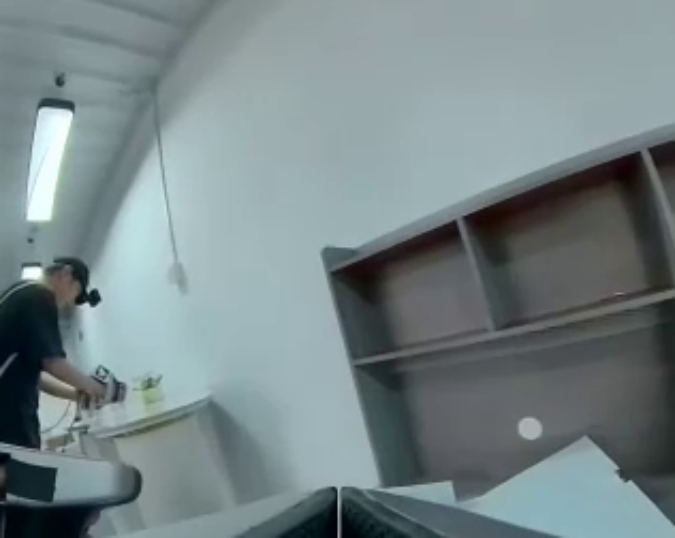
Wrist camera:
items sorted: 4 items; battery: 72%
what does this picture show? a room seen at an angle, with a person working at a table on the left and an empty shelf unit on the right.
What's the camera depth reading for pixel (270, 84) in centimetres? 110.1 cm.
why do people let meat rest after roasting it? resting lets the juices settle back into the meat so it stays moist when you cut it.
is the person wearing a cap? yes, a dark one
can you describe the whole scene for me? it's a tilted view of a room with pale walls, with an empty grey and brown shelf unit on the right and the dark tips of a gripper at the bottom. on the left, a person in dark clothes and a cap stands at a table, holding something in their hands. a bright rectangular light hangs from the ceiling above them.
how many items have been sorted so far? 4 items have been sorted.
